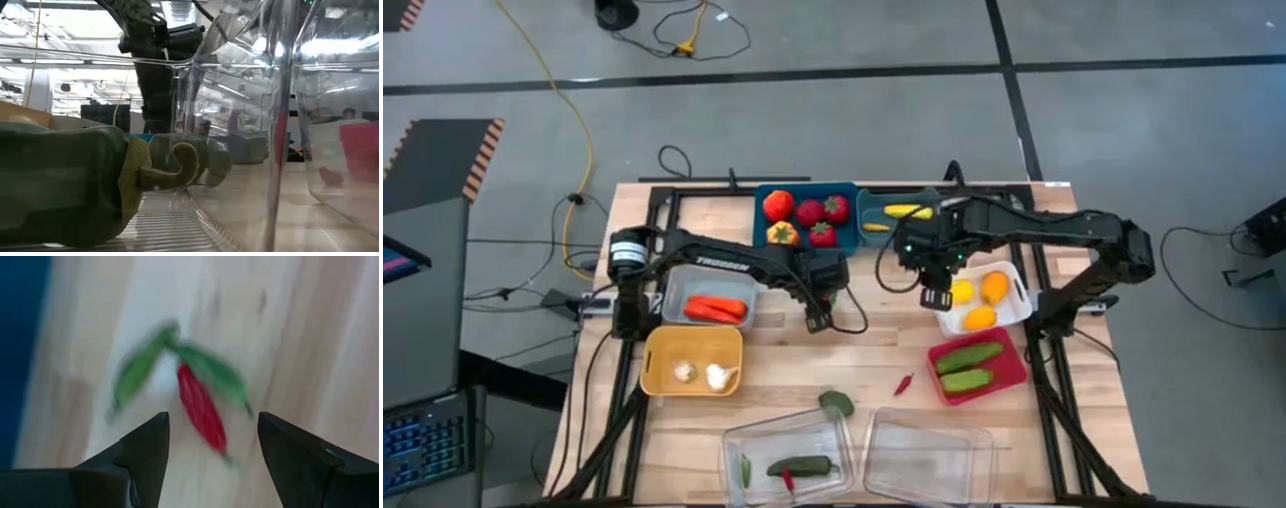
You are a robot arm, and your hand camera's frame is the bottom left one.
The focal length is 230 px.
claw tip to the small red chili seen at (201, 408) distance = 1.7 centimeters
